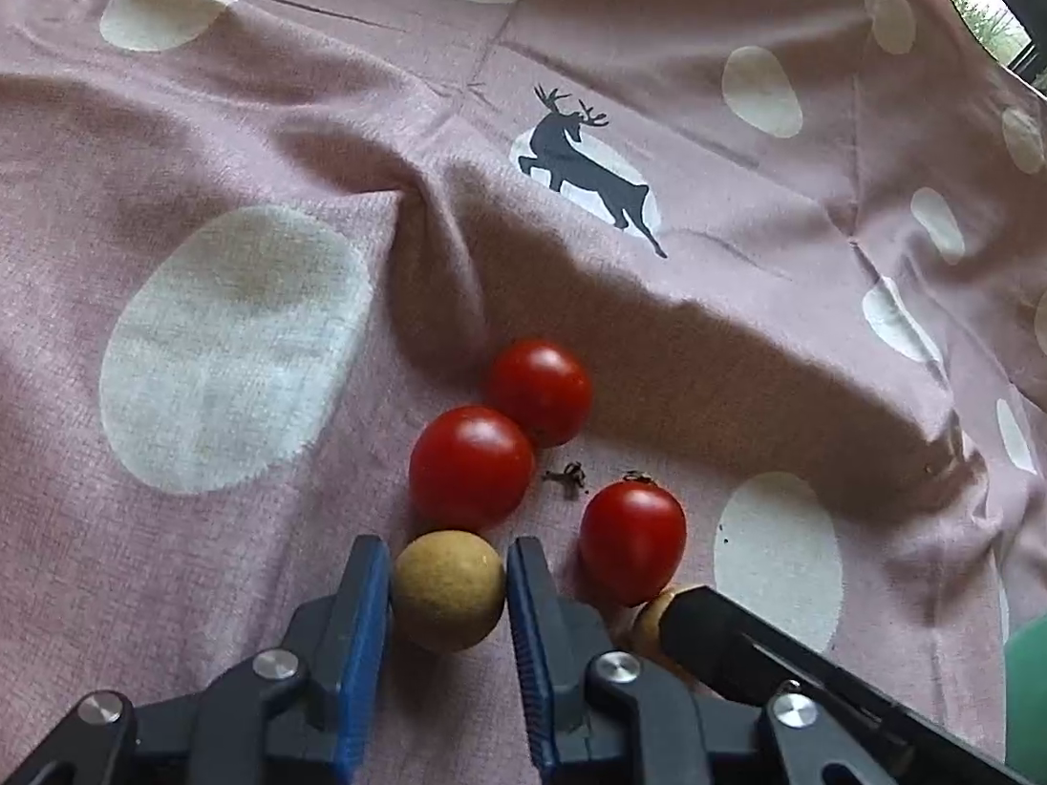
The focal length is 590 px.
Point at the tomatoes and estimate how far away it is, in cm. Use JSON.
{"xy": [470, 468], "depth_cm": 12.5}
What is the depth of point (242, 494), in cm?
9.9
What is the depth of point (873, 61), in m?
0.298
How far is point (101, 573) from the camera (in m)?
0.095
